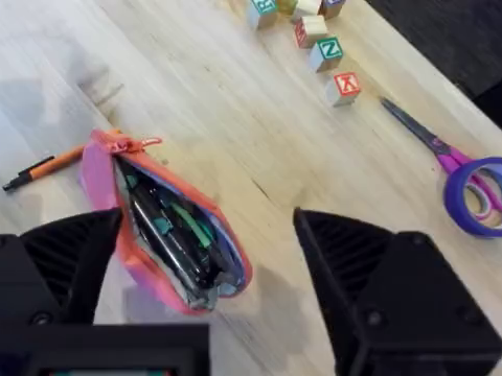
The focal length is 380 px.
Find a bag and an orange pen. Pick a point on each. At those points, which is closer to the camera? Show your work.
Bag: at (198, 273), depth ~ 40.1 cm
Orange pen: at (51, 163), depth ~ 44.2 cm
Compare the depths: 40.1 < 44.2
Answer: bag
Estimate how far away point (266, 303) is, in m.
0.427
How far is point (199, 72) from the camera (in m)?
0.502
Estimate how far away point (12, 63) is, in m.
0.482
